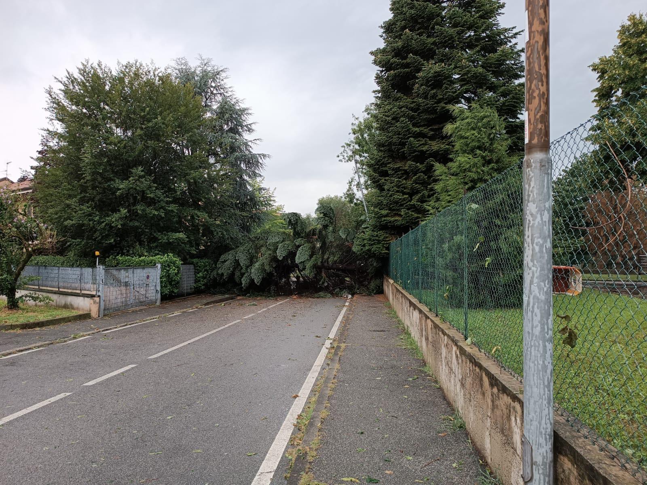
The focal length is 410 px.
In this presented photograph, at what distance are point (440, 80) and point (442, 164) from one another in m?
3.86

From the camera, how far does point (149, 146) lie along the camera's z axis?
19531mm

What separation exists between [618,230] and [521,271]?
5.11ft

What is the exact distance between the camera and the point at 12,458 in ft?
12.2

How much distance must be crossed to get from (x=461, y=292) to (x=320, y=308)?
37.7ft

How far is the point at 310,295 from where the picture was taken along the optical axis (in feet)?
72.4

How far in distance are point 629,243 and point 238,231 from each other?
80.5ft

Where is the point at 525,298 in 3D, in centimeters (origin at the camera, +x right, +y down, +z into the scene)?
(127, 35, 258)

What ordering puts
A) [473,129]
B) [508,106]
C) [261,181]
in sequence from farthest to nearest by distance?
[261,181], [508,106], [473,129]

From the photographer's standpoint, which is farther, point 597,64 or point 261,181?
point 261,181

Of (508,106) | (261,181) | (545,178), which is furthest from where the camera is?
(261,181)

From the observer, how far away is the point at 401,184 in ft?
65.1

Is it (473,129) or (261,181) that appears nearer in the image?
(473,129)

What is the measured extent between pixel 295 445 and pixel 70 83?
21691 millimetres

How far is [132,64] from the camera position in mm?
20625

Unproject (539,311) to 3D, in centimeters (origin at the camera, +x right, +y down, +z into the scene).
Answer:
(131, 42, 250)

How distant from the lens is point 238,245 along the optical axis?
24.9m

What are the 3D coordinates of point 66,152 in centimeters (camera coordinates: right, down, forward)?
(-1200, -418, 1922)

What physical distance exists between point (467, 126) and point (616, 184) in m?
10.5

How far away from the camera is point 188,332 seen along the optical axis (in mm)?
10773

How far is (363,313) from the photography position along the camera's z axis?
14398mm

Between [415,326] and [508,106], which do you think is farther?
[508,106]

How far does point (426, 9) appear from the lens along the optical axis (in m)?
19.5
